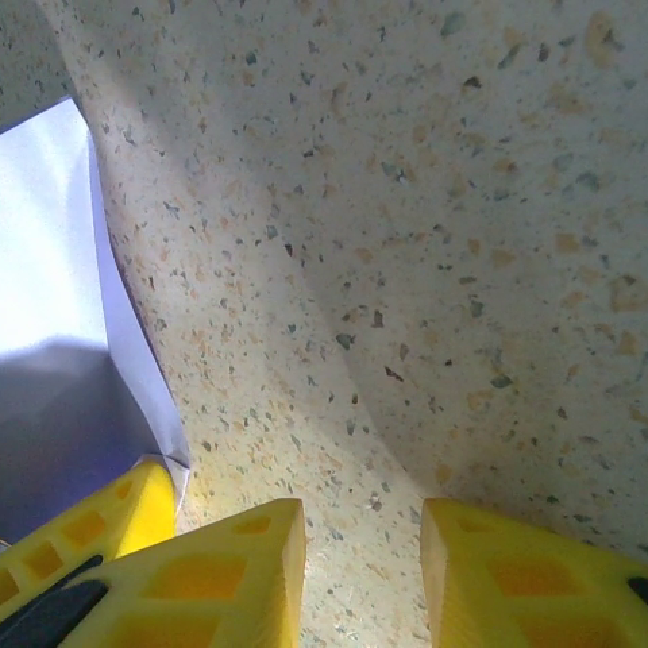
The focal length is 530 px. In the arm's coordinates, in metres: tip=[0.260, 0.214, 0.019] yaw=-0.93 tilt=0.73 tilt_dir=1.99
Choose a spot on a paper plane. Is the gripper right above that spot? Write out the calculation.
Paper plane: pixel (15, 270)
Going straight down, the gripper lands at: (402, 495)
Gap right in the picture ≈ -0.118 m
Gap up in the picture ≈ 0.033 m
Picture right, in the arm's axes = (cos(yaw), sin(yaw)) = (cos(-0.93), sin(-0.93)) = (0.598, -0.802)
Picture up, in the arm's axes = (-sin(yaw), cos(yaw)) = (0.802, 0.598)
Move = gap right × picture right + gap up × picture up = -0.118 × (0.598, -0.802) + 0.033 × (0.802, 0.598) = (-0.044, 0.114) m
New position = tip + move = (0.260, 0.214) + (-0.044, 0.114) = (0.216, 0.328) m
Length of the move = √((-0.044)² + 0.114²) = 0.122 m
Lined up (within 0.02 m)? 0.122 ≥ 0.02, so no
